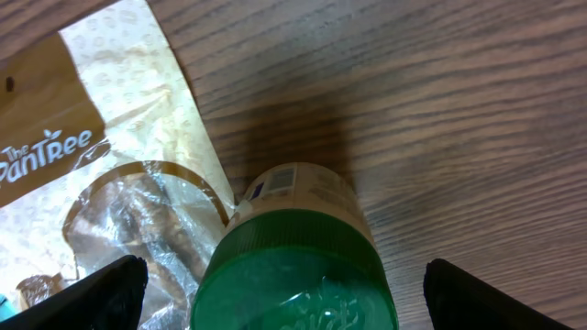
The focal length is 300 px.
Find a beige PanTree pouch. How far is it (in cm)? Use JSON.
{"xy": [115, 188], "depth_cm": 14.6}
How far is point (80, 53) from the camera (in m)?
0.14
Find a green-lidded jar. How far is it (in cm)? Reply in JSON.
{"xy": [294, 279], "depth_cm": 7.9}
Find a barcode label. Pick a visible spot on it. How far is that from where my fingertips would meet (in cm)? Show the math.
Where the fingertips would meet: at (290, 273), depth ≈ 9.5 cm
Barcode label: at (282, 178), depth ≈ 13.5 cm
Ahead = object depth - fingertip depth = 13.5 - 9.5 = 4.0 cm
Right of the fingertips ≈ -0.4 cm
Down from the fingertips ≈ -2.8 cm
Straight-line distance = √(ahead² + right² + down²) = √(4.0² + (-0.4)² + (-2.8)²) = 4.9 cm
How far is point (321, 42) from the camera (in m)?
0.15
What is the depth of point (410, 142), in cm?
16.0
